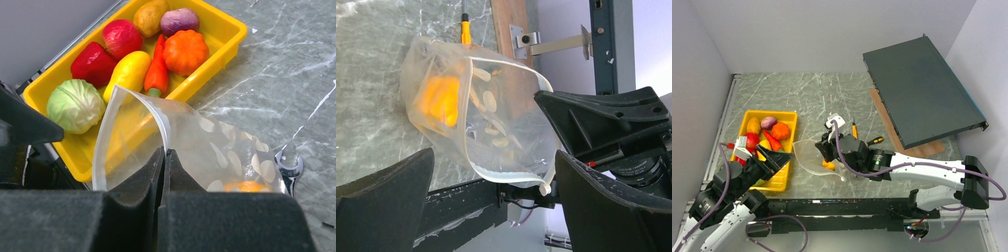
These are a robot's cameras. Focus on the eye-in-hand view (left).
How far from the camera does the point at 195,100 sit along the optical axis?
416 millimetres

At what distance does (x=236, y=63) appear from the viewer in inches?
16.76

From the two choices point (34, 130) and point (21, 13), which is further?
point (21, 13)

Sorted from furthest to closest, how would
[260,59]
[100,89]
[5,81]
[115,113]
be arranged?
1. [5,81]
2. [100,89]
3. [260,59]
4. [115,113]

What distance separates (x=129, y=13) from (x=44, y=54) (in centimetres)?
26.2

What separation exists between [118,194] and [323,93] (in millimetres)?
403

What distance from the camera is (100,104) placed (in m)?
0.412

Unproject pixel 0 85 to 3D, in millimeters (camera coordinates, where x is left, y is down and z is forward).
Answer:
(164, -40, 226)

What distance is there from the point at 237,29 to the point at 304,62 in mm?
134

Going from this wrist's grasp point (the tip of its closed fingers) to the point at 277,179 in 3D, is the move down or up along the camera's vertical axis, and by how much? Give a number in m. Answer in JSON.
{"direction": "down", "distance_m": 0.059}

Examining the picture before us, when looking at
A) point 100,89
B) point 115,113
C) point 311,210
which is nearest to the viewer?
point 115,113

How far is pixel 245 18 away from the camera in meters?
0.461

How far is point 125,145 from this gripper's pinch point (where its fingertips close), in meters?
0.076

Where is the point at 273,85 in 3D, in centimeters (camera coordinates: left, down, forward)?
(-18.4, -7.0, 39.0)

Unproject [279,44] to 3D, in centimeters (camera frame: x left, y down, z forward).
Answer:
(-21.0, -15.4, 41.8)

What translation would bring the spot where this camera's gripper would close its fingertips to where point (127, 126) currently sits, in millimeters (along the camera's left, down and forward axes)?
(36, -18, 62)

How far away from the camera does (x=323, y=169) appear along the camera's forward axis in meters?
0.322

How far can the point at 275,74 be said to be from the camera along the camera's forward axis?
397mm

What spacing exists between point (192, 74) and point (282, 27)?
0.730 feet

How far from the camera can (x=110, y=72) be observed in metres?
0.447

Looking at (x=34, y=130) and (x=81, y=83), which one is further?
(x=81, y=83)

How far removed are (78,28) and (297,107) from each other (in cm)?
55.4

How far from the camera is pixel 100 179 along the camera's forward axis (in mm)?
207

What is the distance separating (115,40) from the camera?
0.432 meters

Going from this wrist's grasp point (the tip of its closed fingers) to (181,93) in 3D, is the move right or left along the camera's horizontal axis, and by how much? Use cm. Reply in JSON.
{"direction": "right", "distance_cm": 2.4}

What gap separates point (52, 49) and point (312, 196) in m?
0.644

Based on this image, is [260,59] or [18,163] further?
[260,59]
